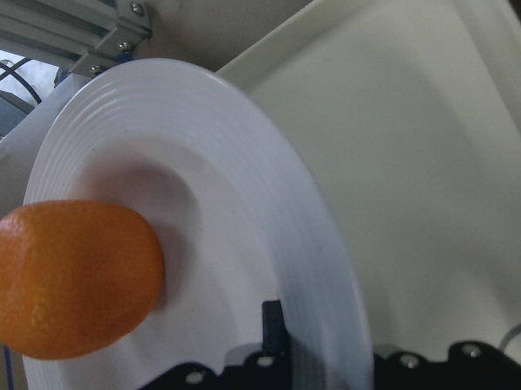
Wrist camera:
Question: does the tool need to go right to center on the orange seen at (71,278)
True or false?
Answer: False.

